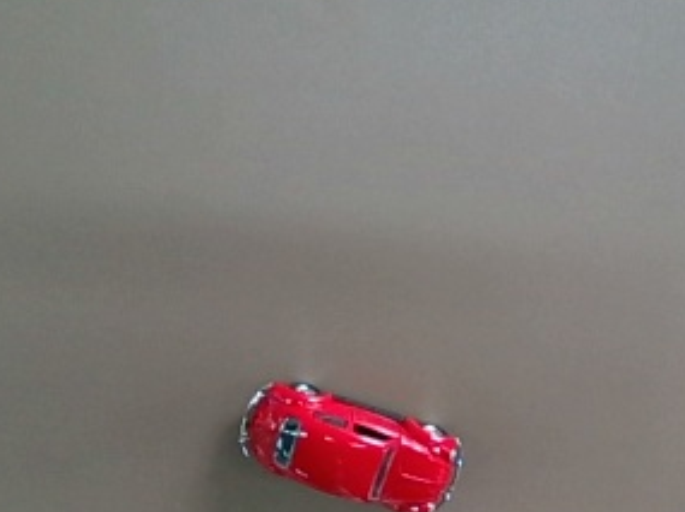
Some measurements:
[request] Does the toy at <347, 448> measure wider than 100 mm across?
[reply] no
[request] Along whichever side is longest, how long is the toy at <347, 448> (millimetres)?
[reply] 109
